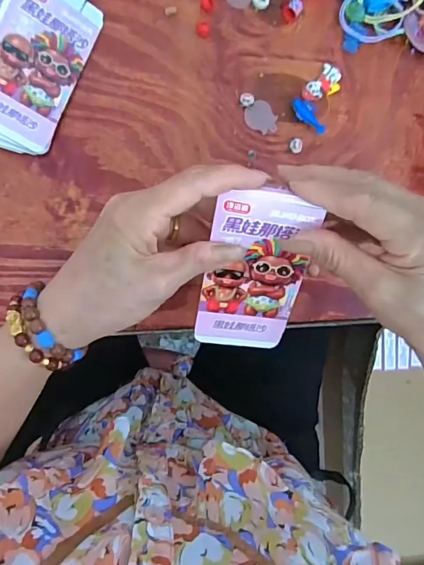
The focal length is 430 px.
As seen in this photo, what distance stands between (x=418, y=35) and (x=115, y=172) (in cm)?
30.1

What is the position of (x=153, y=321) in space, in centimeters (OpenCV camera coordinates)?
(-5.3, 3.6, 39.4)

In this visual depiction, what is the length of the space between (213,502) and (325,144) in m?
0.318

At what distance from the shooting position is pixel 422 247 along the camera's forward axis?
0.224 meters

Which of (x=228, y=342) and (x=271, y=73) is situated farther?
(x=271, y=73)

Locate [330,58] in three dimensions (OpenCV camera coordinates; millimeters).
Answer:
(109, -205, 407)

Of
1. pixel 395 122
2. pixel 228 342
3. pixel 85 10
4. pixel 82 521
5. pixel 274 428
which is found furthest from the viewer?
pixel 274 428

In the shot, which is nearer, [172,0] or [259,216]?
[259,216]

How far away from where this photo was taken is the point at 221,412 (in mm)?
447

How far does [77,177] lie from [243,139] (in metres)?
0.152

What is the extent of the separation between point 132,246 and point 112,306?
3.5 cm

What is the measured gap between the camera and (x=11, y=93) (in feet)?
1.161

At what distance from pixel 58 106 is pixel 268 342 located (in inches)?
10.38

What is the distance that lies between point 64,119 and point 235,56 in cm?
16.1

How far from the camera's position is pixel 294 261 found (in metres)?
0.281

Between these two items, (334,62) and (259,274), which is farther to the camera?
(334,62)

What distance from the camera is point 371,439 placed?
0.539 m

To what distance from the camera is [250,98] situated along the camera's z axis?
0.392m

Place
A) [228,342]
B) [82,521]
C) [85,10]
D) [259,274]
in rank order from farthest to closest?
1. [85,10]
2. [228,342]
3. [259,274]
4. [82,521]

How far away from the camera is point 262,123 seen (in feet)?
1.313

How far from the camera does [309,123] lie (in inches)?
15.54

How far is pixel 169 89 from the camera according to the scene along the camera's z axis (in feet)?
1.273

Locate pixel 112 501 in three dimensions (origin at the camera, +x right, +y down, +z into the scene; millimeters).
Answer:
(-59, 130, 253)
